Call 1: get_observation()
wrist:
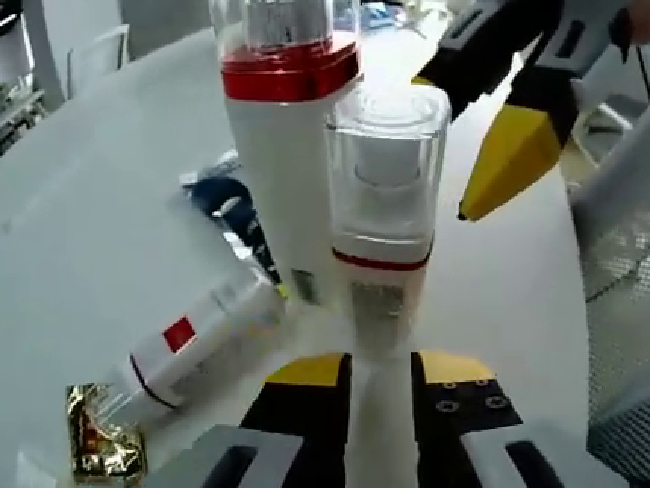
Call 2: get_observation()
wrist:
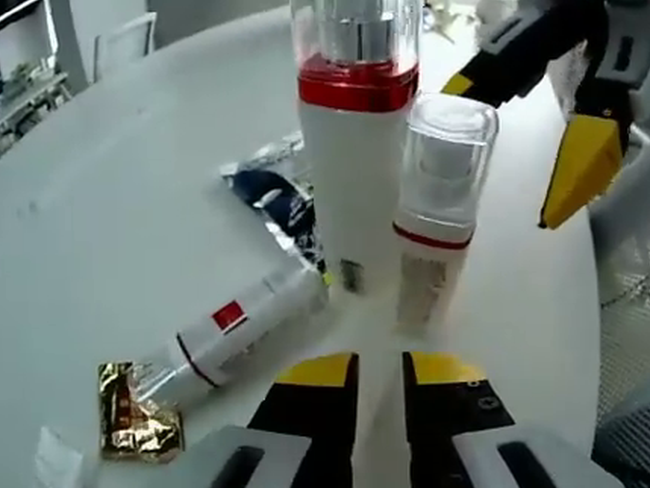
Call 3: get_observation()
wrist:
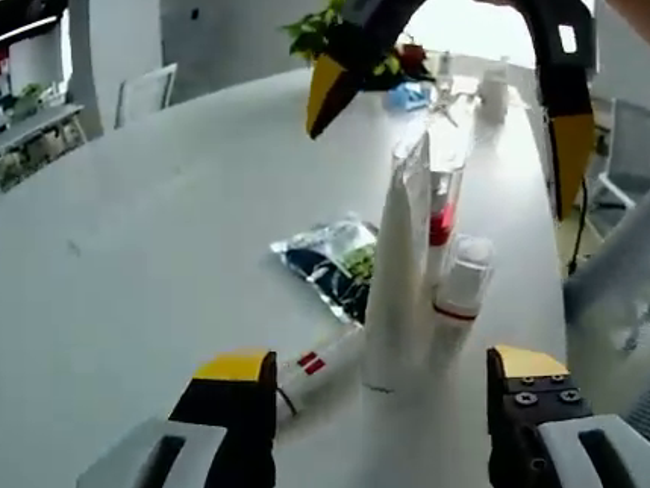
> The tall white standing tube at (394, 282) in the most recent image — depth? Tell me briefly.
Depth: 12.3 cm.
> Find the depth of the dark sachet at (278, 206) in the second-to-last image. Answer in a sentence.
It's about 23.7 cm away.
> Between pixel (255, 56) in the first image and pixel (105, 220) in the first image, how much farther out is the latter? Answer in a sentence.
My estimate is 16.9 cm.
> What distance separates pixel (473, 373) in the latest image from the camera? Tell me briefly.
Somewhere near 22.3 cm.
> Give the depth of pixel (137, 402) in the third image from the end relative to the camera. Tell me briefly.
About 11.7 cm.
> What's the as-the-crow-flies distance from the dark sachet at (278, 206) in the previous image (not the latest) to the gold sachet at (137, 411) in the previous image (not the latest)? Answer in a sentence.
It comes to 17.3 cm.
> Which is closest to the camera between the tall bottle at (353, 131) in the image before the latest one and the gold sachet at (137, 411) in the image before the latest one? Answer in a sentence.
The tall bottle sits closer.
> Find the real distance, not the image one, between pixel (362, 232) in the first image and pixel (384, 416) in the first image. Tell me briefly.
Just about 9.7 cm.
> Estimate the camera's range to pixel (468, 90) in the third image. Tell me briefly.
90.4 cm.
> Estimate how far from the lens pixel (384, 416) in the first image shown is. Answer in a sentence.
It's about 12.9 cm away.
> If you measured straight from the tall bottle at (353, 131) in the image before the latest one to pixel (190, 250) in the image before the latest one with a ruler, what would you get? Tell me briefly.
Roughly 17.2 cm in a straight line.
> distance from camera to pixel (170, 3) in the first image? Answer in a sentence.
It's roughly 191.9 cm from the lens.
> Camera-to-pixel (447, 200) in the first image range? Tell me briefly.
Approximately 21.6 cm.
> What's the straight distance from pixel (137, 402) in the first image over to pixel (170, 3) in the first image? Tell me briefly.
Roughly 302.1 cm.
